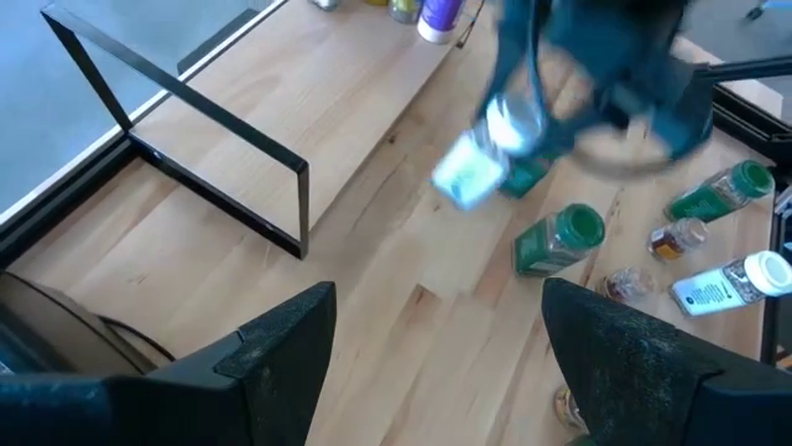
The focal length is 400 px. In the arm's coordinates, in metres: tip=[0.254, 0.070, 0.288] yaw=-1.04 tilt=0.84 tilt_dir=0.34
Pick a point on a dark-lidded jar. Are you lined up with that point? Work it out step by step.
Dark-lidded jar: at (559, 240)
Spot straight below the gripper: (342, 390)
Error right in the picture ~ 0.189 m
Error up in the picture ~ 0.127 m
Picture right, in the arm's axes = (cos(yaw), sin(yaw)) = (cos(-1.04), sin(-1.04)) = (0.506, -0.862)
Picture up, in the arm's axes = (-sin(yaw), cos(yaw)) = (0.862, 0.506)
Move = error right * picture right + error up * picture up = 0.189 * (0.506, -0.862) + 0.127 * (0.862, 0.506) = (0.205, -0.099) m
New position = tip + move = (0.254, 0.070) + (0.205, -0.099) = (0.459, -0.029) m
Length of the move = sqrt(0.205**2 + (-0.099)**2) = 0.228 m
Lined up (within 0.02 m)? 0.228 >= 0.02, so no
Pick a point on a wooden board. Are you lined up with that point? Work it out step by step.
Wooden board: at (319, 78)
Spot straight below the gripper: (342, 390)
Error right in the picture ~ -0.051 m
Error up in the picture ~ 0.319 m
Picture right, in the arm's axes = (cos(yaw), sin(yaw)) = (cos(-1.04), sin(-1.04)) = (0.506, -0.862)
Picture up, in the arm's axes = (-sin(yaw), cos(yaw)) = (0.862, 0.506)
Move = error right * picture right + error up * picture up = -0.051 * (0.506, -0.862) + 0.319 * (0.862, 0.506) = (0.249, 0.205) m
New position = tip + move = (0.254, 0.070) + (0.249, 0.205) = (0.503, 0.275) m
Length of the move = sqrt(0.249**2 + 0.205**2) = 0.323 m
Lined up (within 0.02 m)? 0.323 >= 0.02, so no
